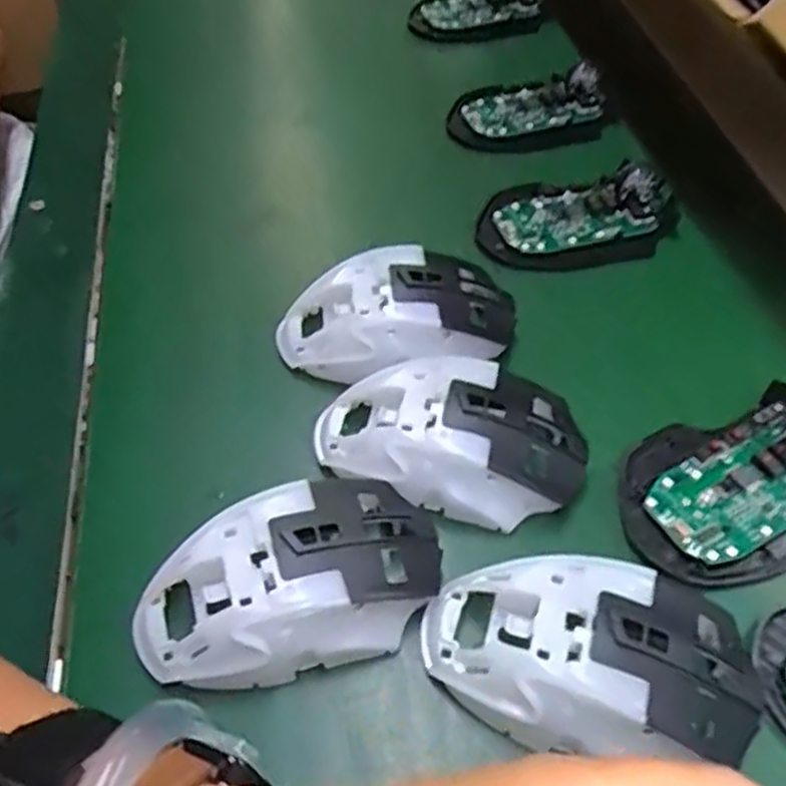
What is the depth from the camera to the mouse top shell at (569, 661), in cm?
25.9
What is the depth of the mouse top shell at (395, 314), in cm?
36.0
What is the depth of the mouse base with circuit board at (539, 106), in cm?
49.2
